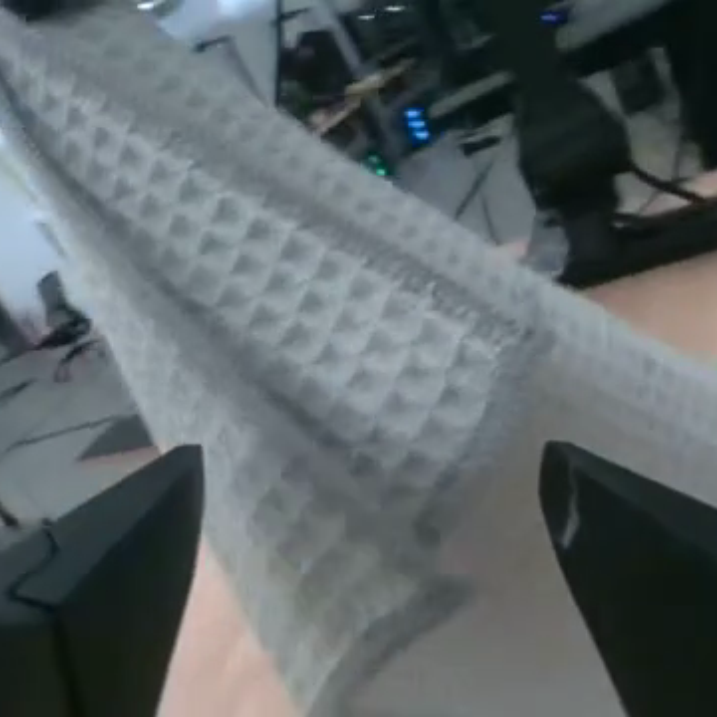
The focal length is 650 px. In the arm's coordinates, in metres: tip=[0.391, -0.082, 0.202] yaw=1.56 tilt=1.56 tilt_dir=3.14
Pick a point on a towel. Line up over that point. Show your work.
Towel: pixel (333, 341)
Spot straight below the gripper: below the image
Error right in the image ~ 0.002 m
Error up in the image ~ 0.021 m
Image right, in the arm's axes = (cos(yaw), sin(yaw)) = (cos(1.56), sin(1.56)) = (0.011, 1.000)
Image up, in the arm's axes = (-sin(yaw), cos(yaw)) = (-1.000, 0.011)
Move = error right * image right + error up * image up = 0.002 * (0.011, 1.000) + 0.021 * (-1.000, 0.011) = (-0.021, 0.002) m
Goal = tip + move = (0.391, -0.082) + (-0.021, 0.002) = (0.370, -0.080) m
Length of the move = sqrt((-0.021)**2 + 0.002**2) = 0.021 m
Lined up before the move (within 0.02 m)? 0.021 >= 0.02, so no
